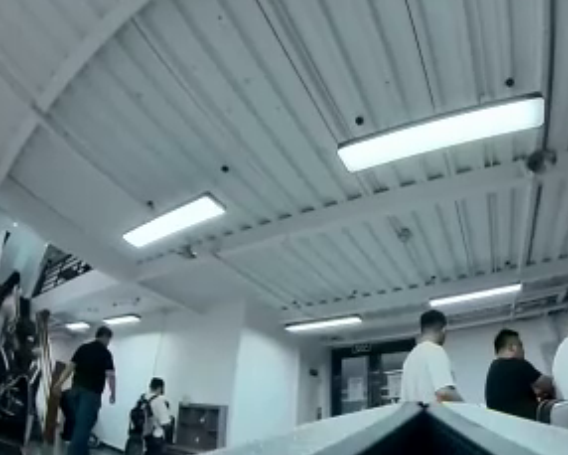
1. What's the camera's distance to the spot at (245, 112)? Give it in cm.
It's 225.6 cm away.
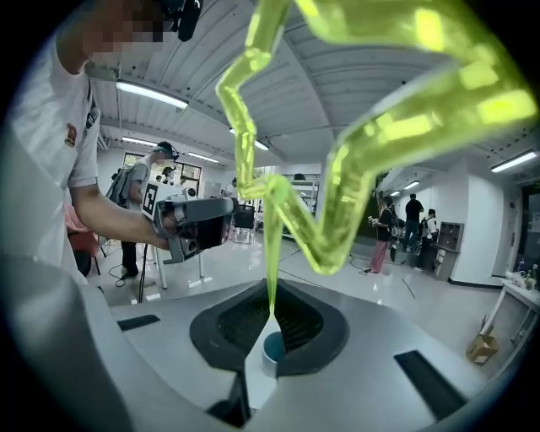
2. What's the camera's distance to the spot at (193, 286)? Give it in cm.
It's 141.5 cm away.
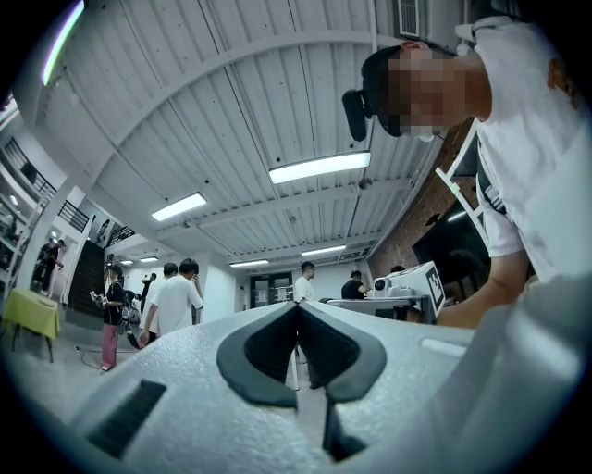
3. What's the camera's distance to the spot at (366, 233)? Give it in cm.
It's 407.5 cm away.
